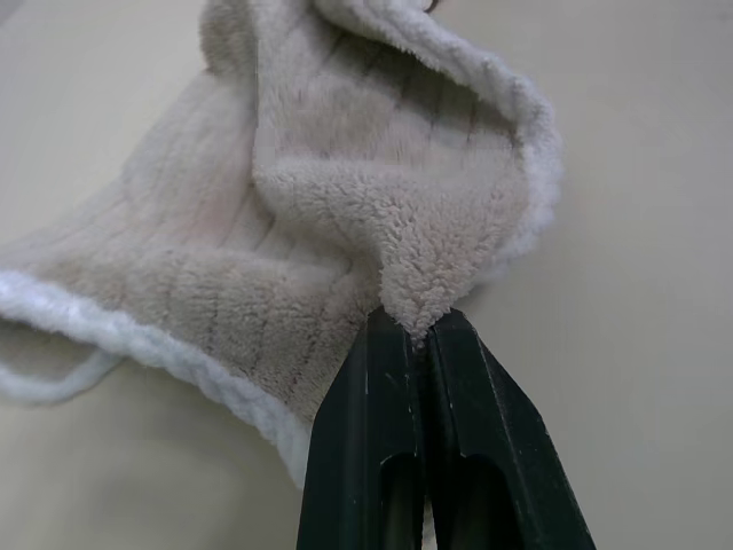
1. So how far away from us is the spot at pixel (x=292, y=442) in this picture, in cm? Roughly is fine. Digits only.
9
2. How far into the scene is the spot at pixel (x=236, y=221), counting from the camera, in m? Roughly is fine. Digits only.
0.12
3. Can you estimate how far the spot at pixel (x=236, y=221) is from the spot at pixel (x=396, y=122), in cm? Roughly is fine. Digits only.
5
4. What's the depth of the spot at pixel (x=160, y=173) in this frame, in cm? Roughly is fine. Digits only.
15
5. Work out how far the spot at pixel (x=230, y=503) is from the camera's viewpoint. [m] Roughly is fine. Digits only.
0.11
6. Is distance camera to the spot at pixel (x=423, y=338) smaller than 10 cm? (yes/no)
Yes.
